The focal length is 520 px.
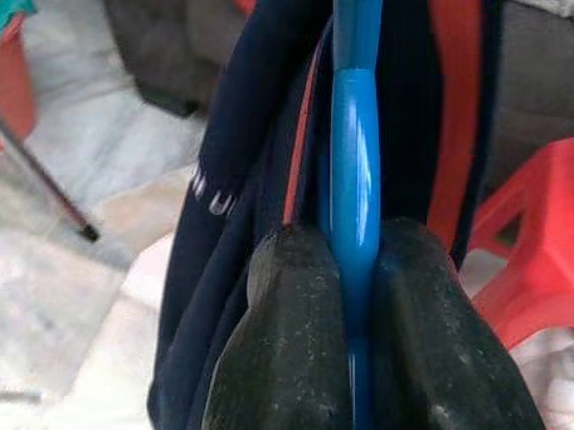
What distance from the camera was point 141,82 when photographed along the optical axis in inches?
43.61

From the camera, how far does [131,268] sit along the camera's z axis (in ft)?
3.044

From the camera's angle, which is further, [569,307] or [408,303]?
[569,307]

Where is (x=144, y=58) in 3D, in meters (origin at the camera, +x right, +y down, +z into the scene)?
(-0.286, -0.316, 1.034)

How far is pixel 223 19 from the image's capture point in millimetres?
854

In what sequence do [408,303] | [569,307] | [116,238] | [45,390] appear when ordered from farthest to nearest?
[116,238]
[45,390]
[569,307]
[408,303]

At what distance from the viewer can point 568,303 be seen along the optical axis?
553mm

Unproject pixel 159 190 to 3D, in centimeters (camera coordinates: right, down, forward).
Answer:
(-25.4, -5.0, 103.4)

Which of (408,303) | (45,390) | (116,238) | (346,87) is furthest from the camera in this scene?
(116,238)

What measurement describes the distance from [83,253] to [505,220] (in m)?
0.742

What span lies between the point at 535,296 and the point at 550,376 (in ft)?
1.588

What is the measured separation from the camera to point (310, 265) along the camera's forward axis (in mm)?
76

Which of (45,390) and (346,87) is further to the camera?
(45,390)

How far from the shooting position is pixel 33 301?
34.37 inches

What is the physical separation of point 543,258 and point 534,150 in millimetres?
339

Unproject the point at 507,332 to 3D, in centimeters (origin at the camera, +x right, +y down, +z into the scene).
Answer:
(28.0, 14.9, 62.9)

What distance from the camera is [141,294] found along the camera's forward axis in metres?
0.900

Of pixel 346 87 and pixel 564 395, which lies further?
pixel 564 395

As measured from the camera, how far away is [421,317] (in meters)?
0.064

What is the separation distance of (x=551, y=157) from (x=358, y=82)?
72.0 cm

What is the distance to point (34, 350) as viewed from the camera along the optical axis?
82.6 cm

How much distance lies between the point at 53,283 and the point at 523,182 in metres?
0.794

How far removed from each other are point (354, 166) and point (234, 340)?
0.119 ft
